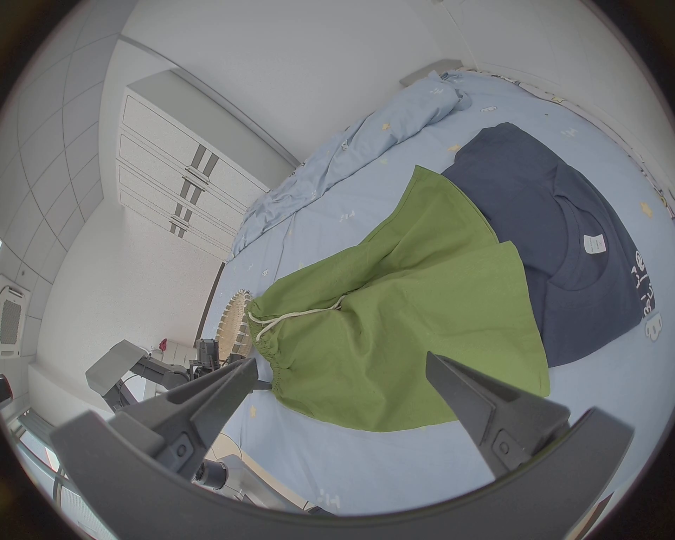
The estimated distance from the surface at column 281, row 292 to the surface at column 191, row 134 is 1.43 m.
The depth at the surface at column 204, row 287 is 2.35 m.
The camera is separated from the surface at column 187, row 259 by 2.02 m.
Measured from the camera, the surface at column 191, row 134 is 0.87 m away.
The Euclidean distance from the surface at column 471, row 214 to the surface at column 204, row 287 measures 3.06 m.
The distance from the camera to the surface at column 200, row 245 comes out to 1.96 m.
